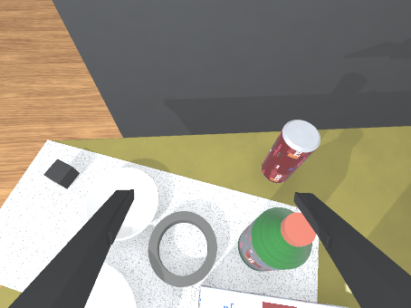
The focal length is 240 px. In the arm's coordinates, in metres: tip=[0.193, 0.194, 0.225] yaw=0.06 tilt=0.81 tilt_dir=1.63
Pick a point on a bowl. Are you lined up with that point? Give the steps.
Bowl: pixel (140, 206)
Where the gripper would land if lowered vertically: (201, 248)
Offset right in the image: about -0.104 m
Offset up in the image: about 0.064 m
Image right, in the arm's axes = (cos(yaw), sin(yaw)) = (cos(0.06), sin(0.06)) = (0.998, 0.060)
Image up, in the arm's axes = (-sin(yaw), cos(yaw)) = (-0.060, 0.998)
Move = offset right * image right + offset up * image up = -0.104 * (0.998, 0.060) + 0.064 * (-0.060, 0.998) = (-0.108, 0.058) m
New position = tip + move = (0.193, 0.194) + (-0.108, 0.058) = (0.085, 0.252) m
Distance to move = sqrt((-0.108)^2 + 0.058^2) = 0.123 m
Lined up (within 0.02 m)? 0.123 >= 0.02, so no
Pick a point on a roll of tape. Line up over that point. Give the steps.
Roll of tape: pixel (156, 248)
Where the gripper would land if lowered vertically: (201, 248)
Offset right in the image: about -0.067 m
Offset up in the image: about -0.003 m
Image right, in the arm's axes = (cos(yaw), sin(yaw)) = (cos(0.06), sin(0.06)) = (0.998, 0.060)
Image up, in the arm's axes = (-sin(yaw), cos(yaw)) = (-0.060, 0.998)
Move = offset right * image right + offset up * image up = -0.067 * (0.998, 0.060) + (-0.003) * (-0.060, 0.998) = (-0.067, -0.007) m
New position = tip + move = (0.193, 0.194) + (-0.067, -0.007) = (0.126, 0.187) m
Distance to move = sqrt((-0.067)^2 + (-0.007)^2) = 0.067 m
Lined up before the move (within 0.02 m)? 0.067 >= 0.02, so no
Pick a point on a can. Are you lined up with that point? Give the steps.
Can: pixel (289, 150)
Where the gripper would land if lowered vertically: (201, 248)
Offset right in the image: about 0.120 m
Offset up in the image: about 0.114 m
Image right, in the arm's axes = (cos(yaw), sin(yaw)) = (cos(0.06), sin(0.06)) = (0.998, 0.060)
Image up, in the arm's axes = (-sin(yaw), cos(yaw)) = (-0.060, 0.998)
Move = offset right * image right + offset up * image up = 0.120 * (0.998, 0.060) + 0.114 * (-0.060, 0.998) = (0.113, 0.121) m
New position = tip + move = (0.193, 0.194) + (0.113, 0.121) = (0.306, 0.315) m
Distance to move = sqrt(0.113^2 + 0.121^2) = 0.166 m
Lined up (within 0.02 m)? 0.166 >= 0.02, so no
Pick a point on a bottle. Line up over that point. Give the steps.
Bottle: pixel (276, 241)
Where the gripper would land if lowered vertically: (201, 248)
Offset right in the image: about 0.075 m
Offset up in the image: about -0.005 m (as if seen from straight overhead; perspective puts the point's pixel above the landing spot)
Image right, in the arm's axes = (cos(yaw), sin(yaw)) = (cos(0.06), sin(0.06)) = (0.998, 0.060)
Image up, in the arm's axes = (-sin(yaw), cos(yaw)) = (-0.060, 0.998)
Move = offset right * image right + offset up * image up = 0.075 * (0.998, 0.060) + (-0.005) * (-0.060, 0.998) = (0.075, 0.000) m
New position = tip + move = (0.193, 0.194) + (0.075, 0.000) = (0.268, 0.194) m
Distance to move = sqrt(0.075^2 + 0.000^2) = 0.075 m
Lined up before the move (within 0.02 m)? 0.075 >= 0.02, so no
